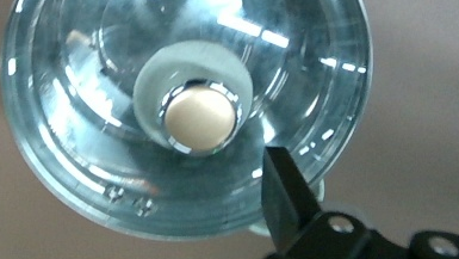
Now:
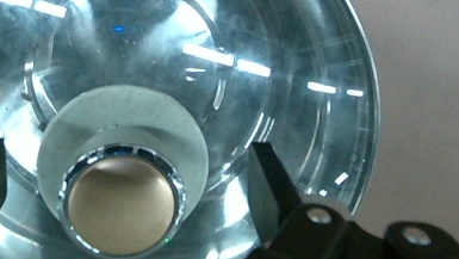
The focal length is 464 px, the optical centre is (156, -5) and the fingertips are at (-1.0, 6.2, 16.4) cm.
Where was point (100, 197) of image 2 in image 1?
[186, 112]
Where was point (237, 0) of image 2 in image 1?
out of view
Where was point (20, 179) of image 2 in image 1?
[89, 114]
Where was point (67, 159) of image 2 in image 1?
[157, 88]
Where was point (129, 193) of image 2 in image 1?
[204, 111]
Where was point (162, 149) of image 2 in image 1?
[226, 84]
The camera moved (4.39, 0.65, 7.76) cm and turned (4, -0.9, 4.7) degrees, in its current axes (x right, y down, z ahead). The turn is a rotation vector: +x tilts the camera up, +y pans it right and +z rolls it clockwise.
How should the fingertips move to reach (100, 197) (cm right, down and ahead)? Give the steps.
Same point in image 1: (186, 112)
Lens distortion: small
Without the rotation = (186, 112) rotated by (-4, 0.9, -4.7) degrees = (205, 144)
Shift in x = 205 - 100 = 105 px
Pixels from centre = 205 - 156 = 49 px
Depth = (focal length * move right - pixels from centre * move ahead) / shift = (464 * 4.39 - 49 * 7.76) / 105 = (2036.96 - 380.24) / 105 = 1656.72 / 105 = 15.8 cm
Right of the camera = (x - centre x) * depth / focal length = (100 - 156) * 15.8 / 464 = -1.9 cm
Down from the camera = (y - centre y) * depth / focal length = (197 - (-5)) * 15.8 / 464 = 6.9 cm
From the fingertips = (right, down, depth) - fingertips = (-1.9, 6.9, 15.8) - (-1.0, 6.2, 16.4) = (-0.9, 0.7, -0.6) cm
Would the fingertips close on that exact spot? yes
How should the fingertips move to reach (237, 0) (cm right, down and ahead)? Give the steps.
Same point in image 1: out of view, so can't triangulate
Depth: about 28.5 cm
Right of the camera = (x - centre x) * depth / focal length = (237 - 156) * 28.5 / 464 = 5.0 cm
Down from the camera = (y - centre y) * depth / focal length = (0 - (-5)) * 28.5 / 464 = 0.3 cm
From the fingertips = (right, down, depth) - fingertips = (5.0, 0.3, 28.5) - (-1.0, 6.2, 16.4) = (6.0, -5.9, 12.1) cm
Would the fingertips close on that exact spot? no
